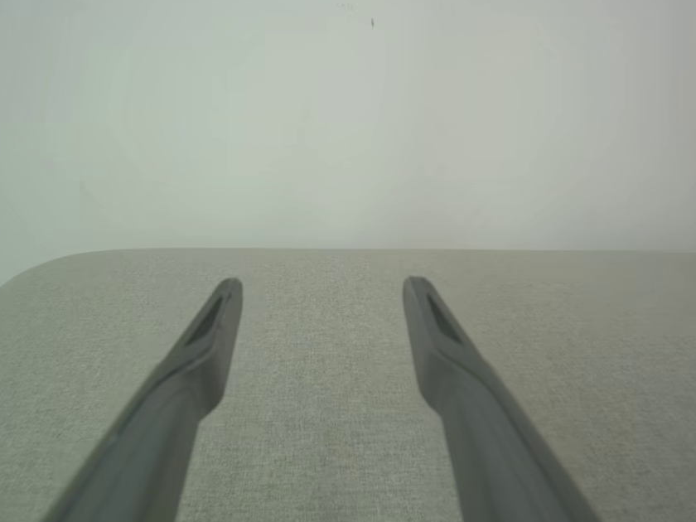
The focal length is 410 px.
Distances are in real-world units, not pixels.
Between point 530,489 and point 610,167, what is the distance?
27.61 inches

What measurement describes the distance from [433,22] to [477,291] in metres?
0.36

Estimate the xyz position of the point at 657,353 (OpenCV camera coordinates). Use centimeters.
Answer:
(23.4, 7.0, 31.1)

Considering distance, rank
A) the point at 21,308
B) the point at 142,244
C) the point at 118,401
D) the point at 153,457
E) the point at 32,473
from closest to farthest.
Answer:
the point at 153,457 → the point at 32,473 → the point at 118,401 → the point at 21,308 → the point at 142,244

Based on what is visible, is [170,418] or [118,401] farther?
[118,401]

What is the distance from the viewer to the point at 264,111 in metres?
0.55

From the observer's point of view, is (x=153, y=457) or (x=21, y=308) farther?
(x=21, y=308)

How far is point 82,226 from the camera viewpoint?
578 mm

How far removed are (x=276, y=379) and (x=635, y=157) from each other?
2.128 ft

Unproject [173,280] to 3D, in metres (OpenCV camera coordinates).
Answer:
(-0.170, 0.019, 0.380)

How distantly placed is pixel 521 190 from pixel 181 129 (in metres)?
0.50

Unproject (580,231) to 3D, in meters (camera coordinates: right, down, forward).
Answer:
(0.373, -0.047, 0.672)

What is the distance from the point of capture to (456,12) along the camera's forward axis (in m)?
0.53

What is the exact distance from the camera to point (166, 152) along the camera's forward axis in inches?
21.75

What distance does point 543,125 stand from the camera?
596 mm

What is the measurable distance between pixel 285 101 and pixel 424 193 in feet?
0.79

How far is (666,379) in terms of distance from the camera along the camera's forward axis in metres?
0.28

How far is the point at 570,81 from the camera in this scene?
57.5 centimetres

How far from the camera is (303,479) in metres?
0.21

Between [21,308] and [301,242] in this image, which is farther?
[301,242]

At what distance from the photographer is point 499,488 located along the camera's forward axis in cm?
6.5

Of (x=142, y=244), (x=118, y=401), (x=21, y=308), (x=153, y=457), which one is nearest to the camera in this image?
(x=153, y=457)

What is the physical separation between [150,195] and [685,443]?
627 mm
